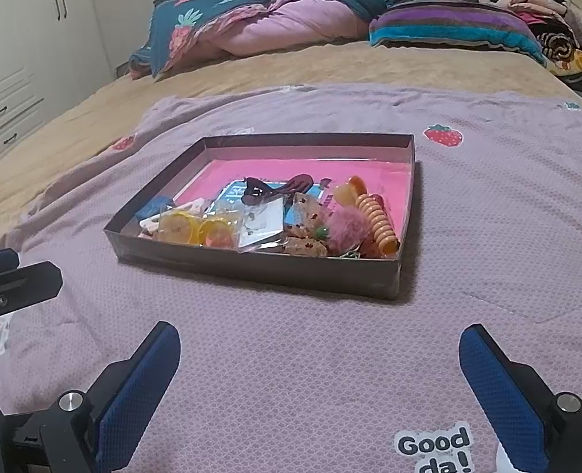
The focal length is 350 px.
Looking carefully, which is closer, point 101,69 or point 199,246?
point 199,246

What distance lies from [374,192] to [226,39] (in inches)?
45.54

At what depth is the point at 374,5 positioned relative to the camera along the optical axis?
112.5cm

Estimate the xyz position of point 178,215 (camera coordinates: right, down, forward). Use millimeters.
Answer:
(-117, -21, 353)

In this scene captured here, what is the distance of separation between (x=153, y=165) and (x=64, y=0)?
2.651 metres

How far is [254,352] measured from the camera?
0.246 meters

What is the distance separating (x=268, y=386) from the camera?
0.731 ft

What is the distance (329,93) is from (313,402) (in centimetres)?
58.9

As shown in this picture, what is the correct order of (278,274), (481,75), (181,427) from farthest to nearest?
(481,75) > (278,274) > (181,427)

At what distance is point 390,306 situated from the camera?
0.258 metres

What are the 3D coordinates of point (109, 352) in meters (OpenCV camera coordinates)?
(-0.158, 0.099, 0.264)

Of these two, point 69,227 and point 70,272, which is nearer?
point 70,272

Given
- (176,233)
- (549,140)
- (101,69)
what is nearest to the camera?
(176,233)

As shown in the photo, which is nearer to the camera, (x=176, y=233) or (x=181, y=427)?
(x=181, y=427)

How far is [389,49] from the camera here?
1022mm

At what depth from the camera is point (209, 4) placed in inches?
46.55

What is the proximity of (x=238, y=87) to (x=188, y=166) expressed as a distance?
1.605 ft

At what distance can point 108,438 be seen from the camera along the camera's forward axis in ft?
0.209

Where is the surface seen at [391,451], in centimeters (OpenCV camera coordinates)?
(5.6, 12.6, 17.2)

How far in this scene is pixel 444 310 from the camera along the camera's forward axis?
241mm

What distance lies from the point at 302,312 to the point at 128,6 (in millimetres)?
2904

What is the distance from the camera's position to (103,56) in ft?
7.871

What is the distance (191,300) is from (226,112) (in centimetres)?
46.7
